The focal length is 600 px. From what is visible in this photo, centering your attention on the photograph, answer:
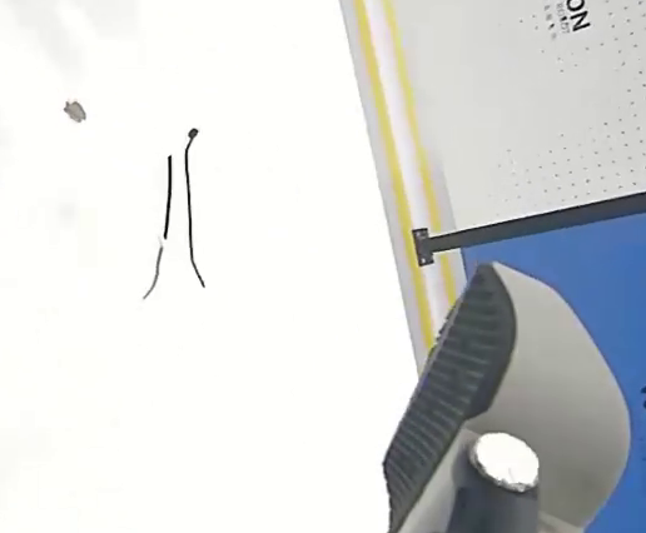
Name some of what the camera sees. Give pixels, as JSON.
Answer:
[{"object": "crossed ties", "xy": [169, 197]}]

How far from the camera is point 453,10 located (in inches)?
80.75

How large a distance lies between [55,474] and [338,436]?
248 millimetres

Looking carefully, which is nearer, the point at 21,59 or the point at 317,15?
the point at 21,59

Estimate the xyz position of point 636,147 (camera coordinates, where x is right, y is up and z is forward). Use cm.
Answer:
(86.0, 32.5, 191.0)

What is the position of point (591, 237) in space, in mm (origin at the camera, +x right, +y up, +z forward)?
(780, 75, 2034)

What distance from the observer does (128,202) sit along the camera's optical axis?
0.31 metres

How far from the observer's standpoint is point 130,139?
1.049 ft

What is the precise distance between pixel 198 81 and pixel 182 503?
253 millimetres

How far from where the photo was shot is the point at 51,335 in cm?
25.9

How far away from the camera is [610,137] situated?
1930 mm

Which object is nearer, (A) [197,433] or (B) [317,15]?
(A) [197,433]

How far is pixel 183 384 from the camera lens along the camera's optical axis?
13.00 inches

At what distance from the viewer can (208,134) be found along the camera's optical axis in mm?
382

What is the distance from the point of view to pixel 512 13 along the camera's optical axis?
6.470 feet

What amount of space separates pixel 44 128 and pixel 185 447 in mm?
185

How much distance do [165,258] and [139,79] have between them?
106mm

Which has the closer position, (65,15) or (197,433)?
(65,15)
